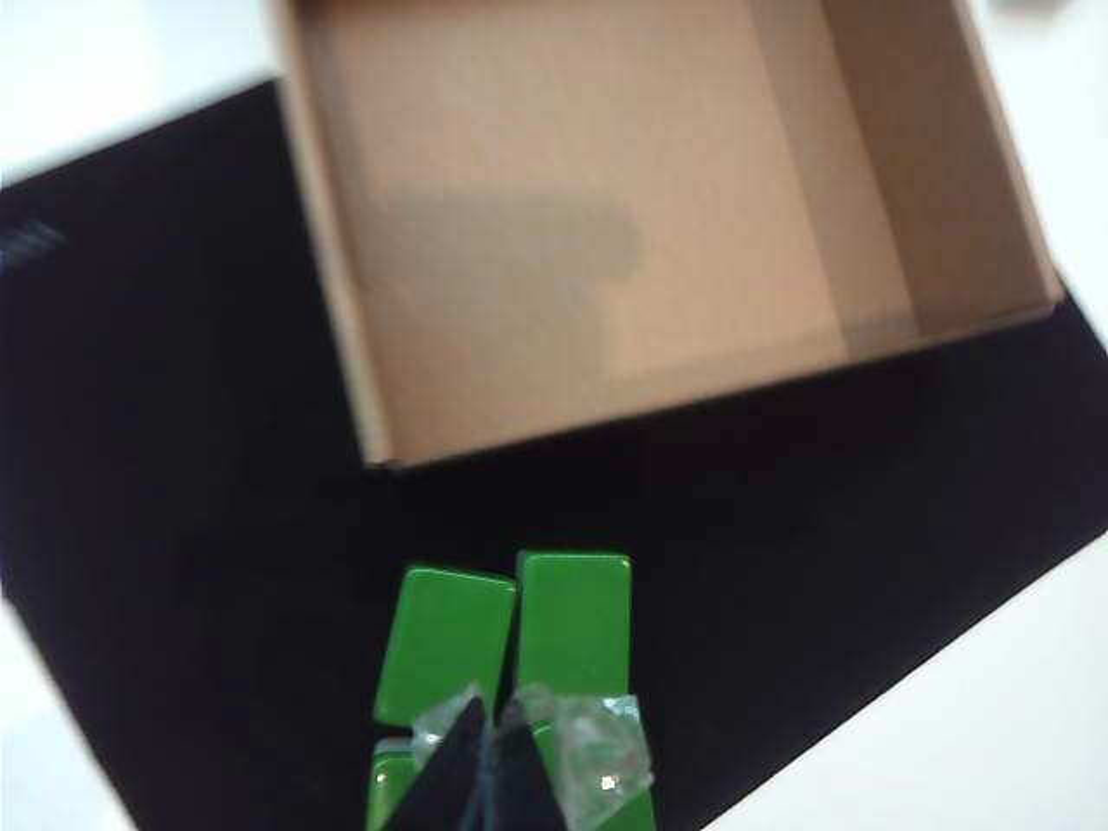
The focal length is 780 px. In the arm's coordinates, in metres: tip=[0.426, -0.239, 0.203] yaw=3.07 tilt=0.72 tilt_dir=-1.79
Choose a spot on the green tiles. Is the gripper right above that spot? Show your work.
Green tiles: pixel (572, 625)
Spot straight below the gripper: (471, 645)
Gap right in the image ≈ 0.029 m
Gap up in the image ≈ 0.006 m
Image right, in the arm's axes = (cos(yaw), sin(yaw)) = (cos(3.07), sin(3.07)) = (-0.997, 0.072)
Image up, in the arm's axes = (-sin(yaw), cos(yaw)) = (-0.072, -0.997)
Move = gap right · image right + gap up · image up = 0.029 · (-0.997, 0.072) + 0.006 · (-0.072, -0.997) = (-0.029, -0.004) m
Target = tip + move = (0.426, -0.239) + (-0.029, -0.004) = (0.397, -0.243) m
Distance to move = √((-0.029)² + (-0.004)²) = 0.029 m
Lined up (within 0.02 m)? 0.029 ≥ 0.02, so no
